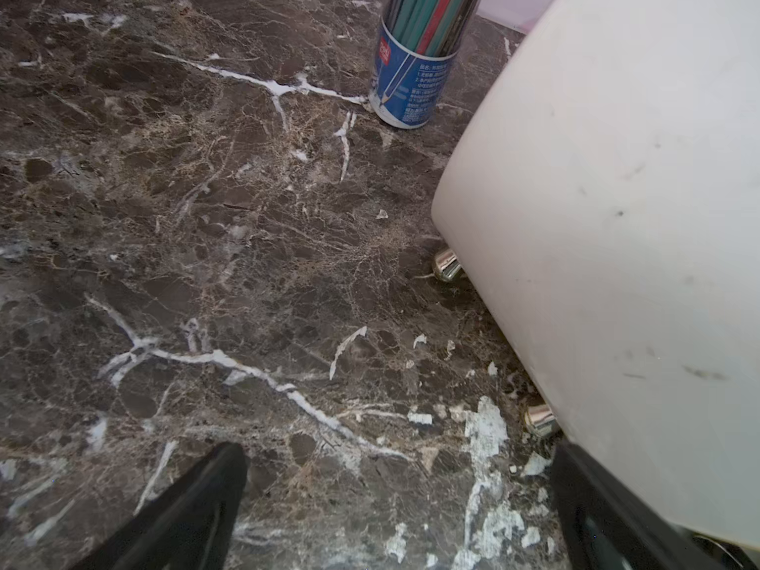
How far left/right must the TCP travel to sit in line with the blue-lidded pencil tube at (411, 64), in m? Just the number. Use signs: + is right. 0.011
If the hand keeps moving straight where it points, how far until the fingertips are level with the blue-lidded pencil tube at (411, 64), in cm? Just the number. 23.2
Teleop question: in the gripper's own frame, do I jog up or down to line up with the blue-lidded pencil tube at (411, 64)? up
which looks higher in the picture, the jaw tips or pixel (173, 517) the jaw tips
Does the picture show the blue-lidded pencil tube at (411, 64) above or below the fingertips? above
